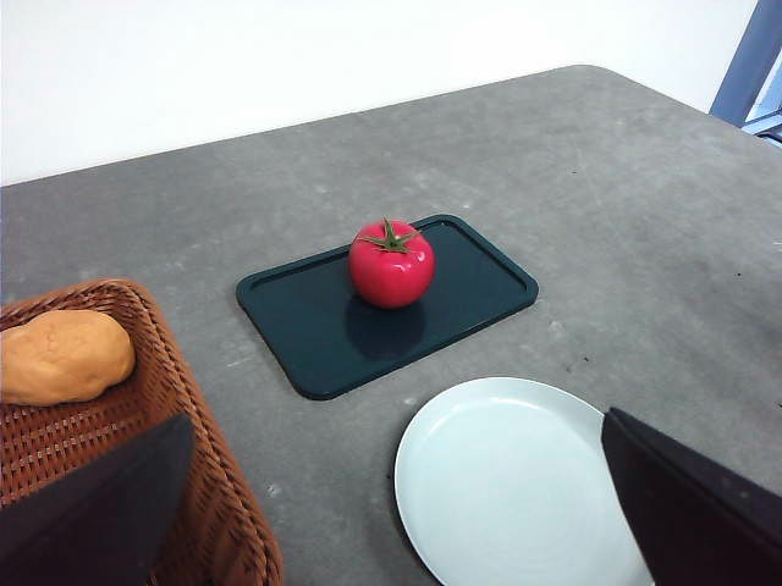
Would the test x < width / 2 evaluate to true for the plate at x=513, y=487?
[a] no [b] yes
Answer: a
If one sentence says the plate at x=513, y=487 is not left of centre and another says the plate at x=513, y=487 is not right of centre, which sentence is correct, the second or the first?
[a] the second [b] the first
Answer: b
